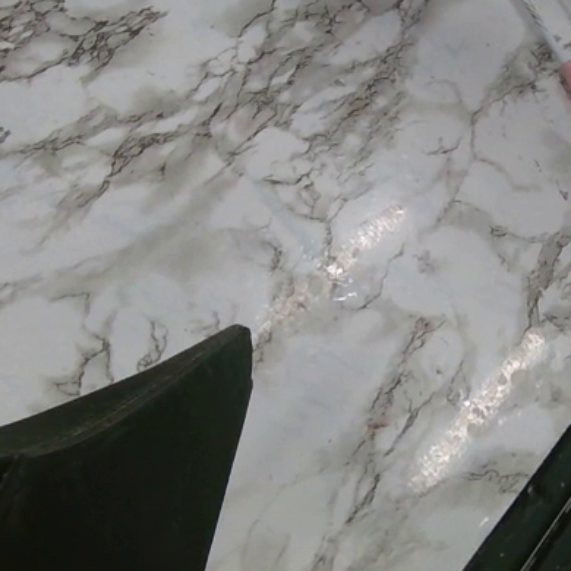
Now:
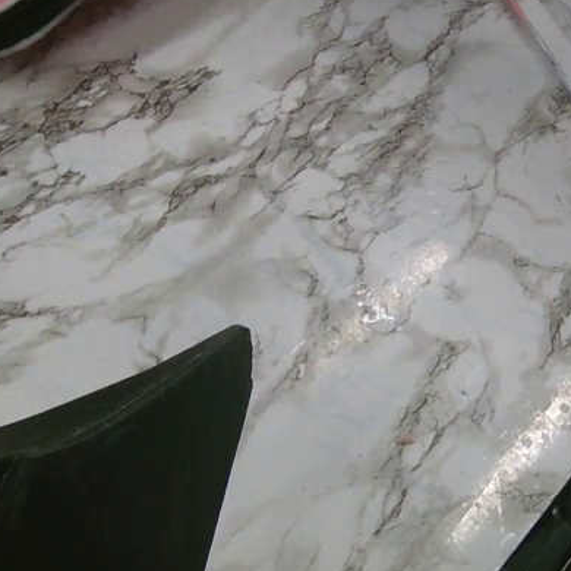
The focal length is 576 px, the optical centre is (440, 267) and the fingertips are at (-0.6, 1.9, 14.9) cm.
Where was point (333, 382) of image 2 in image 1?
[299, 363]
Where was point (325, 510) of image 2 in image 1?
[294, 499]
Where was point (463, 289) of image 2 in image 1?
[438, 260]
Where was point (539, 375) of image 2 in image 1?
[516, 351]
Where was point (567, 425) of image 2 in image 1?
[544, 402]
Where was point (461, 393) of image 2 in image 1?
[436, 371]
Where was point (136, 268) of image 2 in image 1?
[76, 239]
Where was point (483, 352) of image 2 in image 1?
[459, 328]
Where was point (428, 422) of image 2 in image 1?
[401, 403]
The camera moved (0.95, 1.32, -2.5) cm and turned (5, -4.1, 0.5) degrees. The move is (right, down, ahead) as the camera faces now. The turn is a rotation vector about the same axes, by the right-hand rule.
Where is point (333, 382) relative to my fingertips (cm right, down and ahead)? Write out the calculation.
Match in image 1: (299, 363)
Lens distortion: small
With the camera's turn undone = (299, 363) rotated by (-5, 4.1, -0.5) degrees = (341, 415)
Parallax in y = 415 - 382 = 33 px
Pixels from centre = 415 - 267 = 148 px
Depth = (focal length · move down - pixels from centre · move ahead) / parallax = (576 · 1.32 - 148 · (-2.5)) / 33 = (760.32 - (-370)) / 33 = 1130.32 / 33 = 34.3 cm
Right of the camera = (x - centre x) · depth / focal length = (333 - 440) · 34.3 / 576 = -6.4 cm
Down from the camera = (y - centre y) · depth / focal length = (382 - 267) · 34.3 / 576 = 6.8 cm
Offset = (right, down, depth) - fingertips = (-6.4, 6.8, 34.3) - (-0.6, 1.9, 14.9) = (-5.8, 4.9, 19.4) cm
Is that point where the fingertips would close? no
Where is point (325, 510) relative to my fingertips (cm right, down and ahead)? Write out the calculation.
Match in image 1: (294, 499)
Lens distortion: small
With the camera's turn undone = (294, 499) rotated by (-5, 4.1, -0.5) degrees = (335, 557)
Parallax in y = 557 - 510 = 47 px
Pixels from centre = 557 - 267 = 290 px
Depth = (focal length · move down - pixels from centre · move ahead) / parallax = (576 · 1.32 - 290 · (-2.5)) / 47 = (760.32 - (-725)) / 47 = 1485.32 / 47 = 31.6 cm
Right of the camera = (x - centre x) · depth / focal length = (325 - 440) · 31.6 / 576 = -6.3 cm
Down from the camera = (y - centre y) · depth / focal length = (510 - 267) · 31.6 / 576 = 13.3 cm
Offset = (right, down, depth) - fingertips = (-6.3, 13.3, 31.6) - (-0.6, 1.9, 14.9) = (-5.7, 11.4, 16.7) cm
Is that point where the fingertips would close? no
